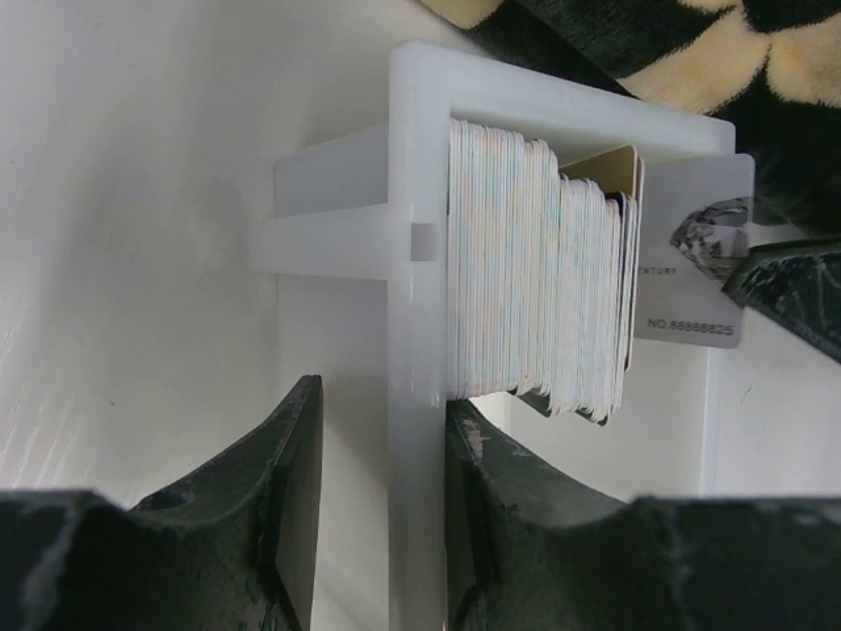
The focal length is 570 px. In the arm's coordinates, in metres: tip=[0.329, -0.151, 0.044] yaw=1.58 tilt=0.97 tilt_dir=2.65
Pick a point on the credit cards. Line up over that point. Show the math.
Credit cards: pixel (530, 289)
Spot straight below the gripper: (311, 369)
Offset right in the image ~ 0.009 m
Offset up in the image ~ 0.027 m
Image right, in the arm's axes = (cos(yaw), sin(yaw)) = (cos(1.58), sin(1.58)) = (-0.009, 1.000)
Image up, in the arm's axes = (-sin(yaw), cos(yaw)) = (-1.000, -0.009)
Move = offset right * image right + offset up * image up = 0.009 * (-0.009, 1.000) + 0.027 * (-1.000, -0.009) = (-0.027, 0.009) m
New position = tip + move = (0.329, -0.151) + (-0.027, 0.009) = (0.302, -0.142) m
Distance to move = sqrt((-0.027)**2 + 0.009**2) = 0.028 m
Already lined up (within 0.02 m)? 0.028 >= 0.02, so no
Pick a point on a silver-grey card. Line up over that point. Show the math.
Silver-grey card: pixel (693, 283)
Spot straight below the gripper: (311, 369)
Offset right in the image ~ 0.084 m
Offset up in the image ~ 0.027 m
Image right, in the arm's axes = (cos(yaw), sin(yaw)) = (cos(1.58), sin(1.58)) = (-0.009, 1.000)
Image up, in the arm's axes = (-sin(yaw), cos(yaw)) = (-1.000, -0.009)
Move = offset right * image right + offset up * image up = 0.084 * (-0.009, 1.000) + 0.027 * (-1.000, -0.009) = (-0.028, 0.084) m
New position = tip + move = (0.329, -0.151) + (-0.028, 0.084) = (0.301, -0.067) m
Distance to move = sqrt((-0.028)**2 + 0.084**2) = 0.089 m
Already lined up (within 0.02 m)? 0.089 >= 0.02, so no
